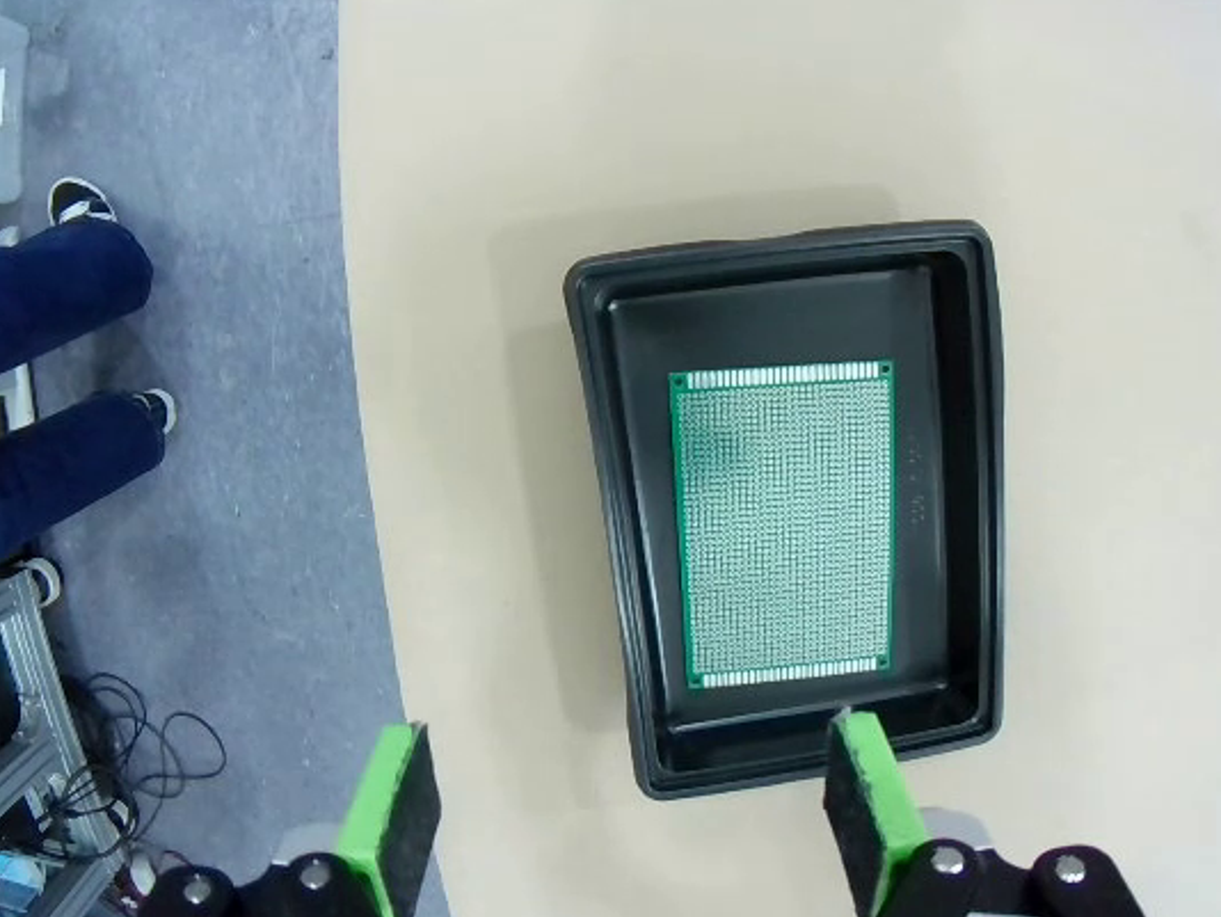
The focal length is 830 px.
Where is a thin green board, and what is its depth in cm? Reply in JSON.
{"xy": [780, 447], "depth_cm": 28.4}
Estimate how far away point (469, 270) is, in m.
0.270
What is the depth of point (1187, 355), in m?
0.281
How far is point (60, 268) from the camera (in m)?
0.805
